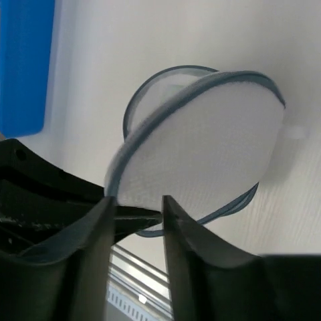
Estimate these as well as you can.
In terms of distance to the camera, between the point at [204, 192] and the blue bin at [12, 67] the larger belongs to the blue bin at [12, 67].
In terms of distance to the camera, between the point at [249, 212] and the point at [112, 22] the larger belongs to the point at [112, 22].
In terms of distance to the camera, between the point at [316, 120] and the point at [112, 133] the larger belongs to the point at [112, 133].
In terms of distance to the camera, between the point at [248, 23] and the point at [163, 277] the larger belongs to the point at [163, 277].
